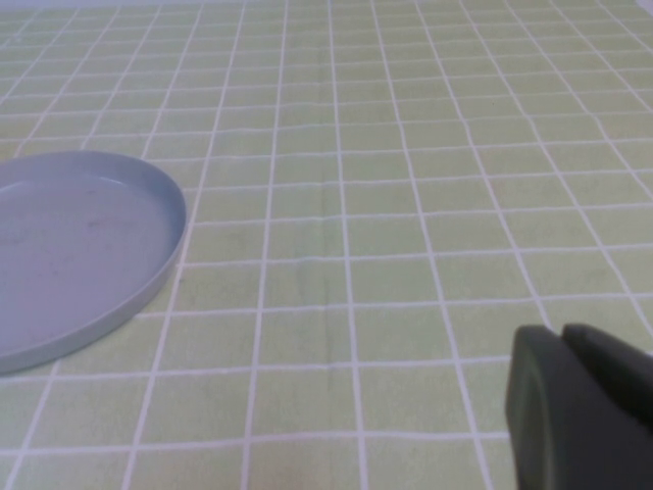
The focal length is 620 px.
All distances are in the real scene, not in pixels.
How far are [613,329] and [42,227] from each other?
13.54 inches

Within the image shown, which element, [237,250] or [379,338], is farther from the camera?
[237,250]

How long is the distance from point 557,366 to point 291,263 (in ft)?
0.901

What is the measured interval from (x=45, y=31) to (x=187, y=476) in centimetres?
61.3

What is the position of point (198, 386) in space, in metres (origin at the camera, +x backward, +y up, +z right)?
(-0.298, -0.062, -0.061)

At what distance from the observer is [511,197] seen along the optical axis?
0.407 metres

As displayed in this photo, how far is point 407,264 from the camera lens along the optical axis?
36.0cm

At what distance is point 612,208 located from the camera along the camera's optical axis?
1.284 ft

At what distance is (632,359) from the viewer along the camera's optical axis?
0.326 ft

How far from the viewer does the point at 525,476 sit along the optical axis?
109mm

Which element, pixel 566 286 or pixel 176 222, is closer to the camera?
pixel 566 286

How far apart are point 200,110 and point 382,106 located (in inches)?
6.04

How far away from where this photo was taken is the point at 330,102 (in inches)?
20.81

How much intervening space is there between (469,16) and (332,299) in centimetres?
45.6

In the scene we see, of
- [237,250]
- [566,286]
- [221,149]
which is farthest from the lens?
[221,149]

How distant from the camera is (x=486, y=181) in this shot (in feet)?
1.388

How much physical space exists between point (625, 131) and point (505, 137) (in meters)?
0.088

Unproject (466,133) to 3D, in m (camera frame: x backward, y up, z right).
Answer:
(-0.475, 0.096, 0.109)

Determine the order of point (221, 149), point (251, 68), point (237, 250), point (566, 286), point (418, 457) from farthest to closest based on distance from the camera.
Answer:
1. point (251, 68)
2. point (221, 149)
3. point (237, 250)
4. point (566, 286)
5. point (418, 457)

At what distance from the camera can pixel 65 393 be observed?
0.299m

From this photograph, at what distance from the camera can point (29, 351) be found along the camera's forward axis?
0.299 m

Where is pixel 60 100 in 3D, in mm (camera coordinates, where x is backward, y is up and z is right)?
(-554, 140, -234)

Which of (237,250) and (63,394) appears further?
(237,250)
